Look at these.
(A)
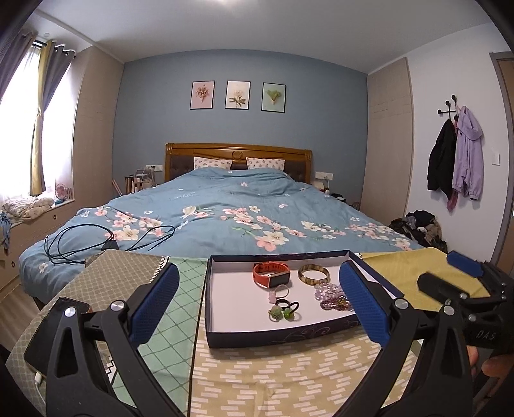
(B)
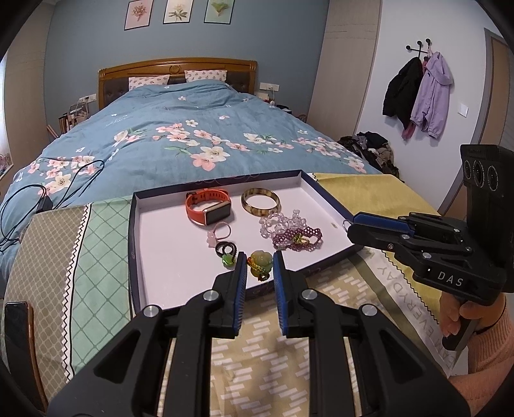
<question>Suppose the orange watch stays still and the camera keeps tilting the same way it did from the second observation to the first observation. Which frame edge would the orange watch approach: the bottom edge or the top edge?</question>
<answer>the bottom edge</answer>
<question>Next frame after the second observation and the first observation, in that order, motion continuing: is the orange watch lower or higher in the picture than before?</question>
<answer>lower</answer>
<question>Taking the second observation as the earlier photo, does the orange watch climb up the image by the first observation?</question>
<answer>no</answer>
